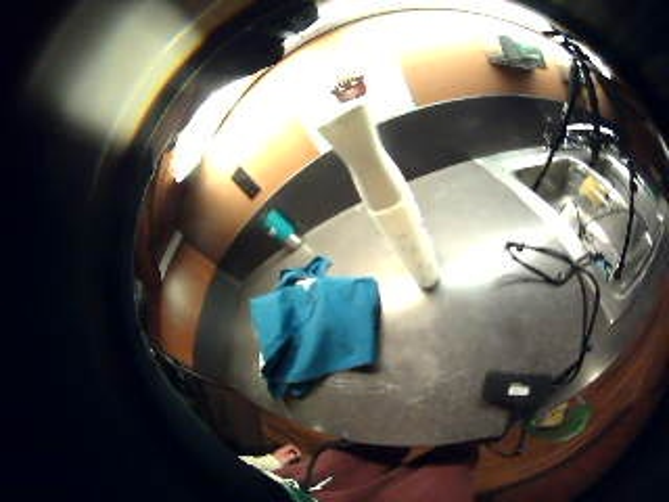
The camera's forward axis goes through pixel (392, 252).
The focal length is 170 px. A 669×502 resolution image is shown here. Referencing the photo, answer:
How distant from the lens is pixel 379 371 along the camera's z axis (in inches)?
9.05

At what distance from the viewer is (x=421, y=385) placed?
0.20 metres

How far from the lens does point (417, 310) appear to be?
26.8 centimetres

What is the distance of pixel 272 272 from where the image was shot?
556 millimetres

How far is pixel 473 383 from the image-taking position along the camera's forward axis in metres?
0.17

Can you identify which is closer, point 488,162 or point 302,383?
point 302,383

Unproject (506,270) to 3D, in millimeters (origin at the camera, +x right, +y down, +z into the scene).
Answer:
(189, 29, 241)

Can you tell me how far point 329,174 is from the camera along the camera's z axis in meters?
0.47

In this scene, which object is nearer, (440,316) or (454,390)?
(454,390)

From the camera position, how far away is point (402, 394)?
0.20 metres

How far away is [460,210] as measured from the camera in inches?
14.14

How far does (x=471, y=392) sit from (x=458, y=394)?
1.8 cm

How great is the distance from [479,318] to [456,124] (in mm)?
497

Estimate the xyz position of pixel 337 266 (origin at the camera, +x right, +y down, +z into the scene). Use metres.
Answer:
(-0.133, 0.033, 0.405)

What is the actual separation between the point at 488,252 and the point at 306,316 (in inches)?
15.48

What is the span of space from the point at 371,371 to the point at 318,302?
168mm

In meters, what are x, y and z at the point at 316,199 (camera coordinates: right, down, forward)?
(-0.250, -0.177, 0.517)

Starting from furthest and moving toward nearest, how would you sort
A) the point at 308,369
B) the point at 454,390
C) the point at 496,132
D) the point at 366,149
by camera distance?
the point at 496,132 → the point at 308,369 → the point at 454,390 → the point at 366,149

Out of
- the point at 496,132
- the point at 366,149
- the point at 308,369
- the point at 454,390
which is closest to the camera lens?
the point at 366,149

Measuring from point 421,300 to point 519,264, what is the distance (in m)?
0.18

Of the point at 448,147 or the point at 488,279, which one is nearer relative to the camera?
the point at 488,279

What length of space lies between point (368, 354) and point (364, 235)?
0.946ft

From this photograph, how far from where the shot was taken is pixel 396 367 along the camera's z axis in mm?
226
